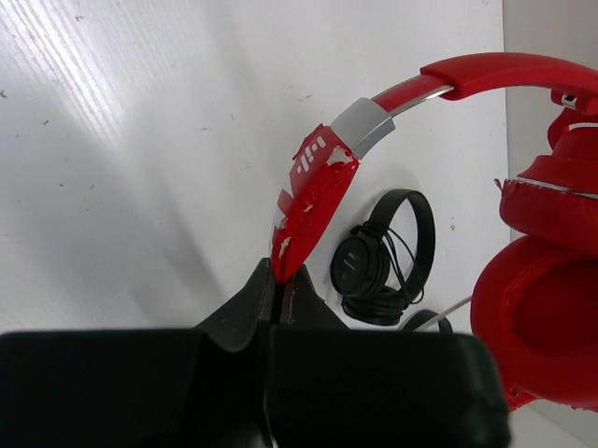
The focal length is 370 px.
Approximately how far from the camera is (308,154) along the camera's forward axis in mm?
112

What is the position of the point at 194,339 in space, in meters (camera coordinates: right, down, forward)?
(-0.011, 0.012, 0.040)

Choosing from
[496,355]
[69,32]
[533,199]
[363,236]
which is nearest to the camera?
[533,199]

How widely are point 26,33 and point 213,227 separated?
0.185 metres

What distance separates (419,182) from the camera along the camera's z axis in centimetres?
47.2

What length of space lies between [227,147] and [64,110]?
4.75 inches

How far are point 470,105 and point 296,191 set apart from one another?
464mm

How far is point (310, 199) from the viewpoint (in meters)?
0.110

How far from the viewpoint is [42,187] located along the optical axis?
0.829 ft

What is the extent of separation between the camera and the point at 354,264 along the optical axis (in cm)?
38.8

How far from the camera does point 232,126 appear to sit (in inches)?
12.39

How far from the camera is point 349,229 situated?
42.7cm

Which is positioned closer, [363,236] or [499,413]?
[499,413]

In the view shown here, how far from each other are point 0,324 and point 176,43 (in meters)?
0.242

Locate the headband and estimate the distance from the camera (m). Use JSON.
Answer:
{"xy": [313, 200], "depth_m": 0.111}

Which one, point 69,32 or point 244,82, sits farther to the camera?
point 244,82

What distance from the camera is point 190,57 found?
281 mm

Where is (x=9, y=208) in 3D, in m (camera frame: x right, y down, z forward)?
(-0.196, -0.013, 0.246)
